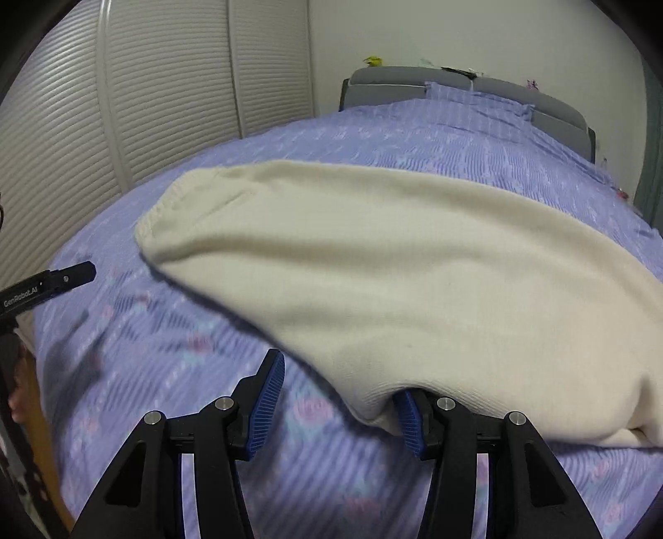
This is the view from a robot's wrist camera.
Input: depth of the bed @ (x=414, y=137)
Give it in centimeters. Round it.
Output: about 55 cm
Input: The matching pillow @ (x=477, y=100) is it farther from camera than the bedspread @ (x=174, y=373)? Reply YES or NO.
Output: YES
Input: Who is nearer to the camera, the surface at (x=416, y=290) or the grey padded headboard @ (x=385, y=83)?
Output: the surface at (x=416, y=290)
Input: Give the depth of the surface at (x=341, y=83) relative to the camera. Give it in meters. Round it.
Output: about 1.73 m
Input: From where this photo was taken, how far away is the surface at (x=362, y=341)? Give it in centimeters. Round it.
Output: about 13 cm
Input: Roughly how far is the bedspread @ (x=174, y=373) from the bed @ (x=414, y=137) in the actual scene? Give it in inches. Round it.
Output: about 26 in
